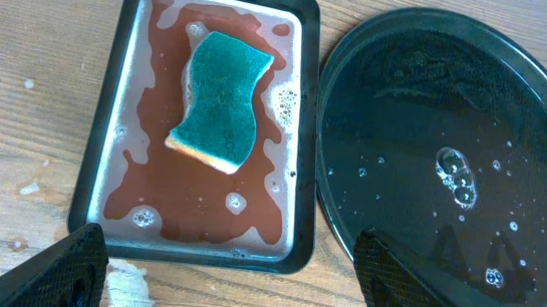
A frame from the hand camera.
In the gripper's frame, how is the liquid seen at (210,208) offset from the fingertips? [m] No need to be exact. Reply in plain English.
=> The hand-frame displacement from the fingertips to the liquid seen at (210,208) is 0.02 m to the left, 0.11 m down and 0.15 m forward.
